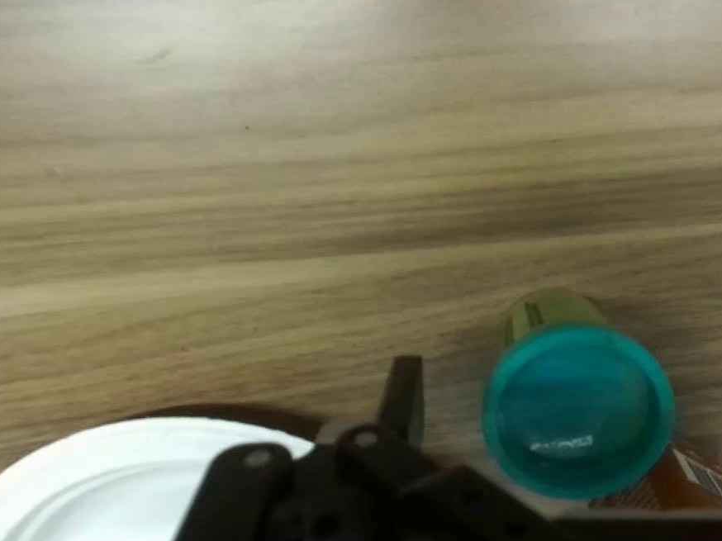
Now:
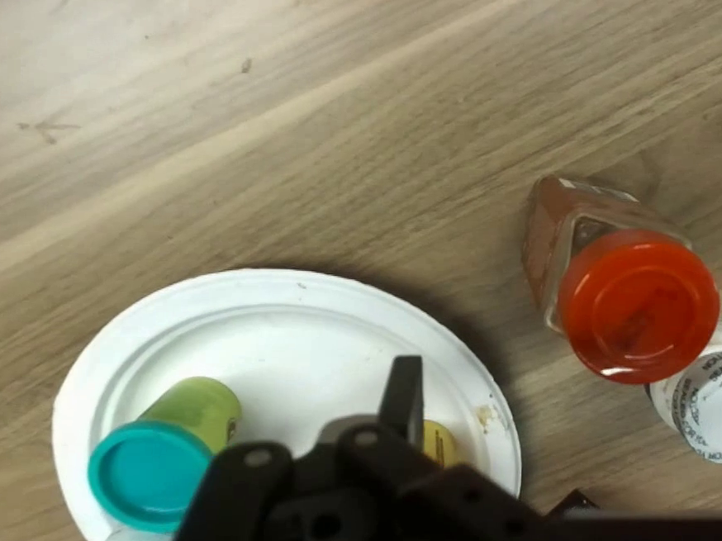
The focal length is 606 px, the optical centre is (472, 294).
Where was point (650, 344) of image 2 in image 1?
out of view
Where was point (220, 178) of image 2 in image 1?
[272, 306]
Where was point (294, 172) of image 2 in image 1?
[363, 327]
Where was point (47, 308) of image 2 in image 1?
[0, 379]
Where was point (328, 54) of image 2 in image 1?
[454, 218]
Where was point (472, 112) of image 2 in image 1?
hidden
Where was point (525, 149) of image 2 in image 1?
hidden
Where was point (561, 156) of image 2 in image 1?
hidden
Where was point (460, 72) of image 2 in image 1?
[596, 285]
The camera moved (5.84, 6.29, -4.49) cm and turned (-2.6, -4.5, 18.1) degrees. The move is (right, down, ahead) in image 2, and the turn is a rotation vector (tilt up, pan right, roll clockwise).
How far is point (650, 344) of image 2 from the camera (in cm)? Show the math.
Same point in image 1: out of view, so can't triangulate
Estimated depth: about 17.3 cm
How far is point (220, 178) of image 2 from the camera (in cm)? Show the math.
Same point in image 1: (272, 306)
Lens distortion: small
With the camera's turn undone = (272, 306) rotated by (2.6, 4.5, -18.1) degrees = (332, 332)
Shift in y = 332 - 178 = 154 px
Pixels from centre = 332 - 294 = 38 px
Depth = (focal length * move down - pixels from centre * move ahead) / shift = (606 * 6.29 - 38 * (-4.49)) / 154 = (3811.74 - (-170.62)) / 154 = 3982.36 / 154 = 25.9 cm
